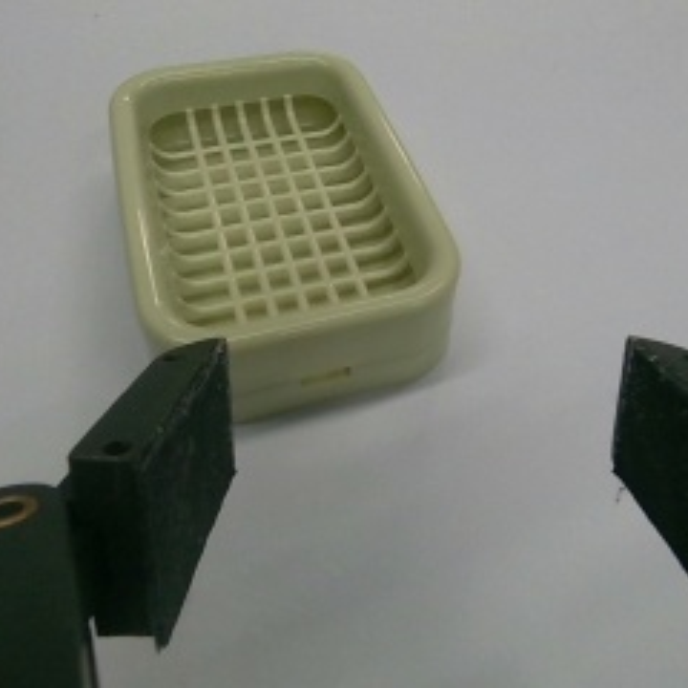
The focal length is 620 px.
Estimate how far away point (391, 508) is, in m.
0.157
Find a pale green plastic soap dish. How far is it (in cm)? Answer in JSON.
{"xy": [293, 247], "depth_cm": 18.7}
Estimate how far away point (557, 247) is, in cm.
21.4
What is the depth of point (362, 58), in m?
0.277
